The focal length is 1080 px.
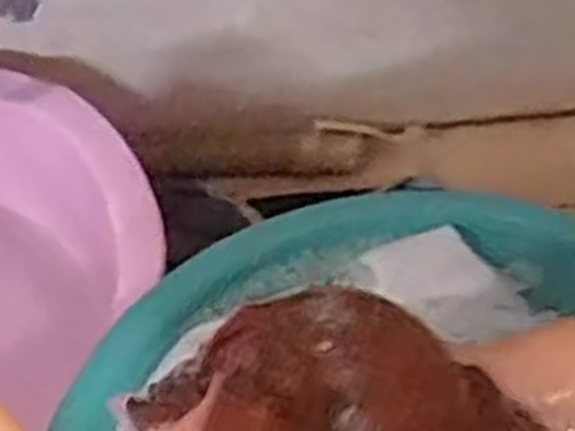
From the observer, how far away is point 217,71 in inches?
33.33

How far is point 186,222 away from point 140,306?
252mm

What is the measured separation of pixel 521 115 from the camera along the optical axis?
934 mm

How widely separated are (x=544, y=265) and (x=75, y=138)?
0.983ft

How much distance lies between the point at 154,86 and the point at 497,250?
1.073 feet

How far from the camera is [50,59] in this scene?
32.08 inches

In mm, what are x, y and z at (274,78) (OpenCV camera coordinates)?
(-12, -106, 862)

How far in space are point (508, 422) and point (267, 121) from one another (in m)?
0.534

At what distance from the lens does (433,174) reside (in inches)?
34.87

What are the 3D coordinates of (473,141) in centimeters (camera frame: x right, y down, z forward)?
(14.9, -5.8, 90.0)

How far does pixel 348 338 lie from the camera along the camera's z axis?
13.01 inches

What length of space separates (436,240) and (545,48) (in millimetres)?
314

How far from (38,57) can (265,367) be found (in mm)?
553

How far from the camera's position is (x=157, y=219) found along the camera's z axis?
64.9 centimetres

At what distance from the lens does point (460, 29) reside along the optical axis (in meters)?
0.856

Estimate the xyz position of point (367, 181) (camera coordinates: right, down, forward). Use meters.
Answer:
(0.063, -0.026, 0.885)

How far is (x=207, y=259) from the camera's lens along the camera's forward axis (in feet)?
2.032

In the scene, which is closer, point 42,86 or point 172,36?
point 42,86

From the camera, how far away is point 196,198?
0.855m
